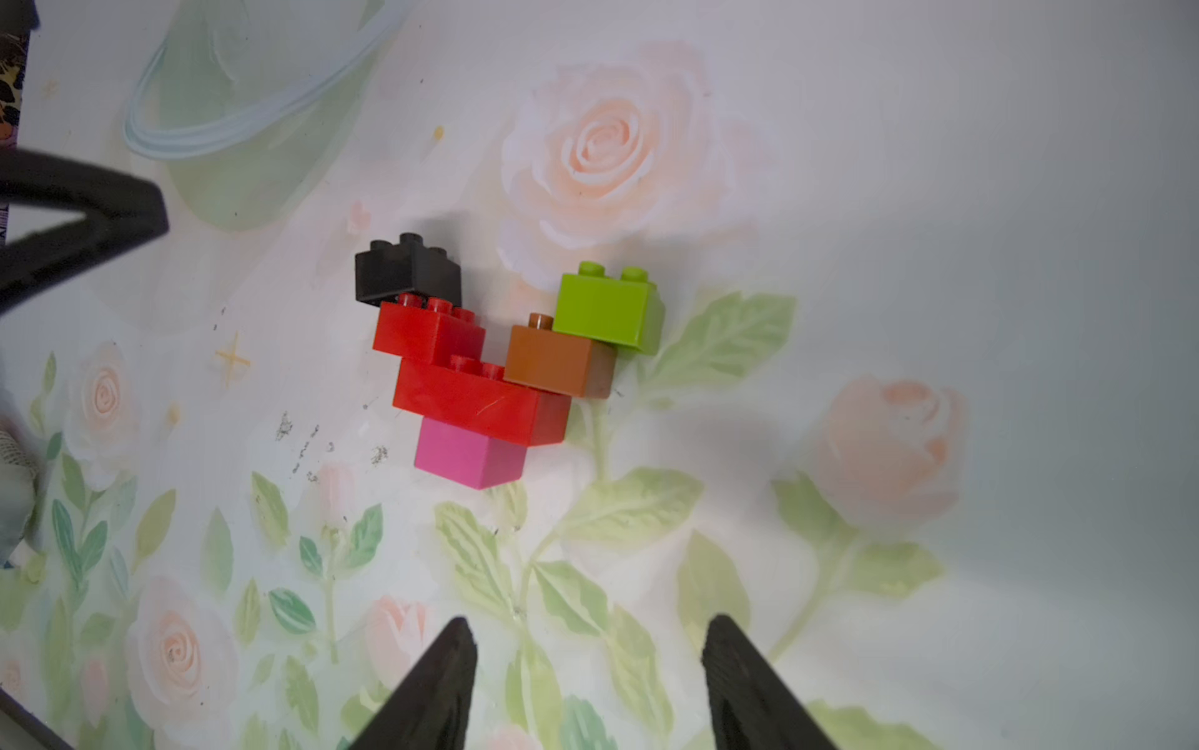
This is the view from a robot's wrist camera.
1. How wide is the pink brick at (481, 462), for grasping purposes?
0.8 inches.
2. Find the distance between the pink brick at (481, 462) and the orange-brown brick at (559, 363).
1.9 inches.
3. Along whichever side is longest, how long is the pink brick at (481, 462)?
1.7 inches.
4. Before I go further, how long is the orange-brown brick at (559, 363)?
1.6 inches.
